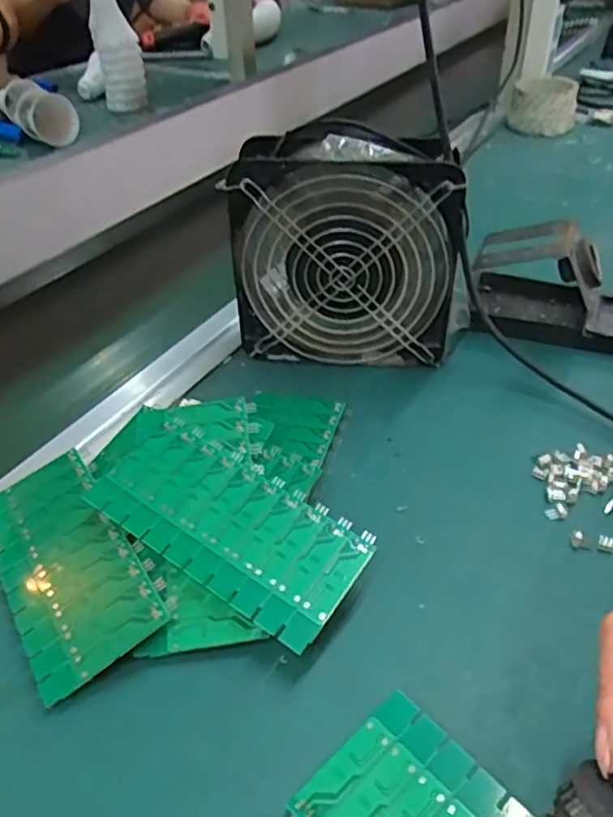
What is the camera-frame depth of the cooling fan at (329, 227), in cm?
45.2
